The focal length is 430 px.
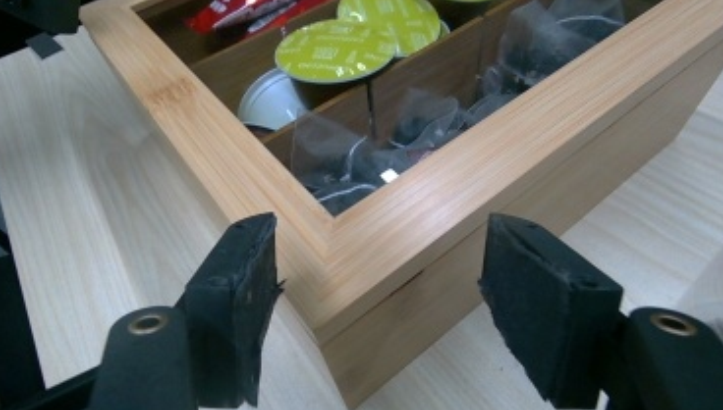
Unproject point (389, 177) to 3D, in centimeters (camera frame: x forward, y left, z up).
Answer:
(16.1, -1.0, 1.0)

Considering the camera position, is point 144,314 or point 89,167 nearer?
point 144,314

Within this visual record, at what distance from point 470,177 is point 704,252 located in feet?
0.49

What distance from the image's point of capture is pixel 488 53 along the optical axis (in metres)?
0.22

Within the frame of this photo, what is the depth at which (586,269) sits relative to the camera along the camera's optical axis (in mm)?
73

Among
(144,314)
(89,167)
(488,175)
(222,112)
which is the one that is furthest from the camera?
(89,167)

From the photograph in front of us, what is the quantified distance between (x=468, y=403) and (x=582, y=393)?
105mm

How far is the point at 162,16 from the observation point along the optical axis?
22.3 centimetres

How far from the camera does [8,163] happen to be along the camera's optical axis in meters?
0.28

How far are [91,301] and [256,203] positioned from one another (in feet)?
0.48

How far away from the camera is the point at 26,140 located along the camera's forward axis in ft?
0.98

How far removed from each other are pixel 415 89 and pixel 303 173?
6.9cm

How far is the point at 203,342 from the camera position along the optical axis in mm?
67

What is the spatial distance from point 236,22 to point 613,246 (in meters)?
0.22

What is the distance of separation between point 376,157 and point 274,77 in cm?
8.3

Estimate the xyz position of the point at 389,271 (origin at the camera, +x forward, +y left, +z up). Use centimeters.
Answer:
(10.9, -0.7, -1.7)

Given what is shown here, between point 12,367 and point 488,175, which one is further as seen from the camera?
point 12,367

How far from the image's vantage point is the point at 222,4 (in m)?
0.22

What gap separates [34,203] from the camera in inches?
10.17

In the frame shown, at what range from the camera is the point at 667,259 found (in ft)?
0.66

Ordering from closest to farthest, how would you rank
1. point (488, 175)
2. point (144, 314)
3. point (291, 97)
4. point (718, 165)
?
point (144, 314), point (488, 175), point (291, 97), point (718, 165)

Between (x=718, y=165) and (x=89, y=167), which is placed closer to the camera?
(x=718, y=165)

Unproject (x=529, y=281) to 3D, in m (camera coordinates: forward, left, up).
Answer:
(0.080, -0.031, -0.014)
